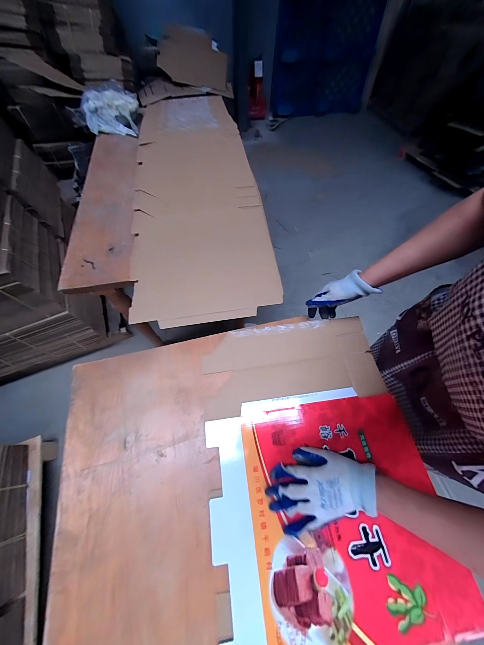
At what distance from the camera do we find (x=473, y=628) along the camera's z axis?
337 millimetres

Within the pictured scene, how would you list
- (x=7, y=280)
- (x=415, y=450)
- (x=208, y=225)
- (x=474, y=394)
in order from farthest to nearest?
(x=7, y=280) > (x=208, y=225) > (x=415, y=450) > (x=474, y=394)

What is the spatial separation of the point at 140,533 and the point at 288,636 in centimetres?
27.0

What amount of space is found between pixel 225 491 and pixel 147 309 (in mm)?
449

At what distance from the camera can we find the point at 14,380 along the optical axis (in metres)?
1.233

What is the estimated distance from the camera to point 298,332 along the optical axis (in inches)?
21.98

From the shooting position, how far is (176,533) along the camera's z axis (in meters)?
0.385

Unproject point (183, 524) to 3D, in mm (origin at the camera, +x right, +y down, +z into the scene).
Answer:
(-103, 357, 391)

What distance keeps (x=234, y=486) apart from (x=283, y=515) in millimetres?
97

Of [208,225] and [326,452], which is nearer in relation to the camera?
[326,452]

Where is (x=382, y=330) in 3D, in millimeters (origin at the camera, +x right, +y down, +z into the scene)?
(881, 50, 1392)

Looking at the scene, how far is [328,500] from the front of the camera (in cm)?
36.5

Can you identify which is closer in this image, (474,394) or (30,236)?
(474,394)

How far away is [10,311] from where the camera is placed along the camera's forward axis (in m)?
0.905

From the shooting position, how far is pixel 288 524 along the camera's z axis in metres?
0.384

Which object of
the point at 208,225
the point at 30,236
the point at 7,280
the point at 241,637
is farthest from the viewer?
the point at 30,236

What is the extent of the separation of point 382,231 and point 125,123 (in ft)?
6.477

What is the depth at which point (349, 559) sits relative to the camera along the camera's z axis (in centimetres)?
36.5

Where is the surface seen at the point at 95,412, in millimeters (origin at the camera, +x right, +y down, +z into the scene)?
(-314, 194, 475)

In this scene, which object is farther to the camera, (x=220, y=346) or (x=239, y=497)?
(x=220, y=346)

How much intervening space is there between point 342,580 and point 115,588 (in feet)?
1.191

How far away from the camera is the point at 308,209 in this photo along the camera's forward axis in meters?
2.166

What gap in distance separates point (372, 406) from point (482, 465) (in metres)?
0.171
